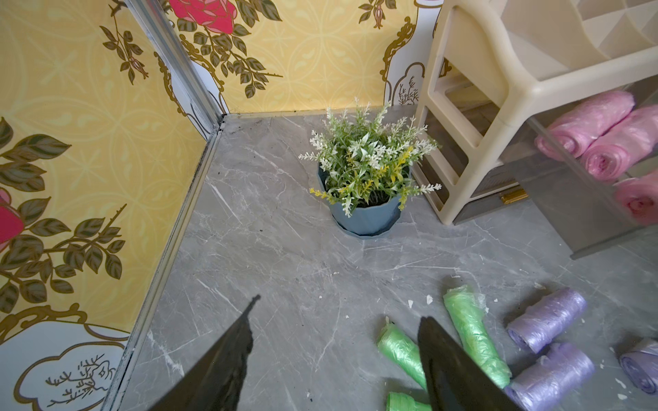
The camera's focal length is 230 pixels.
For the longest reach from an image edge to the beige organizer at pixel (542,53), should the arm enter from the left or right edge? left
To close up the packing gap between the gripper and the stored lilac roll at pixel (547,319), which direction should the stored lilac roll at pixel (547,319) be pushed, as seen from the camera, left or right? left
